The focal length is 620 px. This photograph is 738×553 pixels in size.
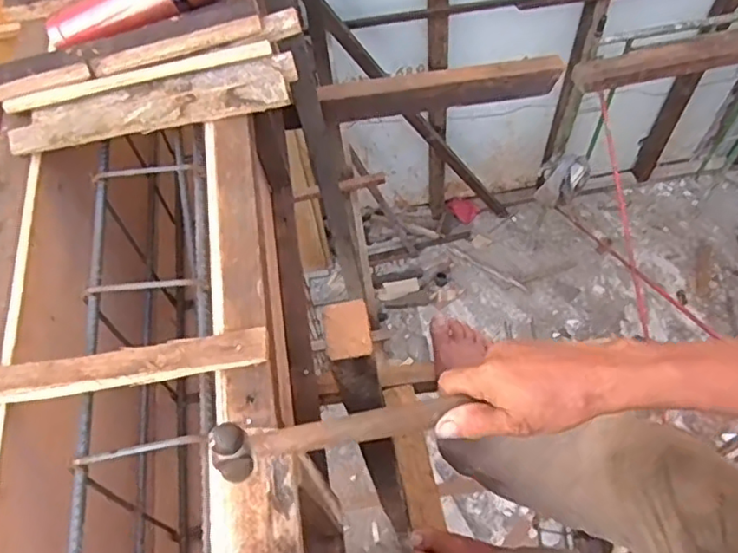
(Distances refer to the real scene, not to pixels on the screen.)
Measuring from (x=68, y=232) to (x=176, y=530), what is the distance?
43.1 centimetres

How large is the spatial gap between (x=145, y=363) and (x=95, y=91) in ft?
1.263

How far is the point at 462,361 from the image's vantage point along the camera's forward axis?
96.5 cm

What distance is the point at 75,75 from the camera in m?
0.763

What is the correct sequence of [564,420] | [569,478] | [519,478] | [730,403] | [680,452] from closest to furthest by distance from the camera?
[730,403], [564,420], [680,452], [569,478], [519,478]

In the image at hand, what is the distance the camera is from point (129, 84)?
771mm

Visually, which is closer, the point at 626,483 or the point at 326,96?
the point at 626,483

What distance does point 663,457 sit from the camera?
553mm

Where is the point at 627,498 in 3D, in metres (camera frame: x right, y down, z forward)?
(0.241, 0.208, 0.576)

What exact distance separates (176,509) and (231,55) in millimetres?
619

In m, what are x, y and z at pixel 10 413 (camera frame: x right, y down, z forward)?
(-0.348, 0.133, 0.598)

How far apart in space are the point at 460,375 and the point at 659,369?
140 mm

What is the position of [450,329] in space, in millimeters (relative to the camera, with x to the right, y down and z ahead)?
(131, 86, 991)

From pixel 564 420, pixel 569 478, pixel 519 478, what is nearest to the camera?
pixel 564 420

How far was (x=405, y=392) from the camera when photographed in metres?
1.004

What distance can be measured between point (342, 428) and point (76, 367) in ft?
0.966

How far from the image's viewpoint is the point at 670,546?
1.744 ft

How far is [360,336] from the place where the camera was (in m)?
0.704

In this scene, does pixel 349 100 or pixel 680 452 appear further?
pixel 349 100

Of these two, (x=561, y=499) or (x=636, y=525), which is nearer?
(x=636, y=525)

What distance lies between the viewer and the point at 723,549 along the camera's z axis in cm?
50.4

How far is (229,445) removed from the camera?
0.412 metres

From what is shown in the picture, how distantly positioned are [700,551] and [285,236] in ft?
2.681
